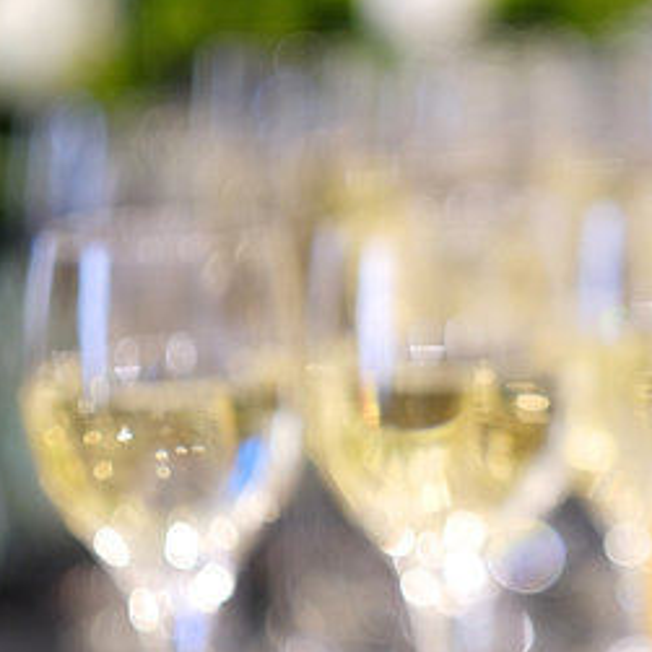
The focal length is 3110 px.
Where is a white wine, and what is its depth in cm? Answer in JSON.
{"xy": [162, 461], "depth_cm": 85.1}
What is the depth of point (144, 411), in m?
0.860
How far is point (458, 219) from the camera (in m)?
0.955
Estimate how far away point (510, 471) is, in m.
0.875
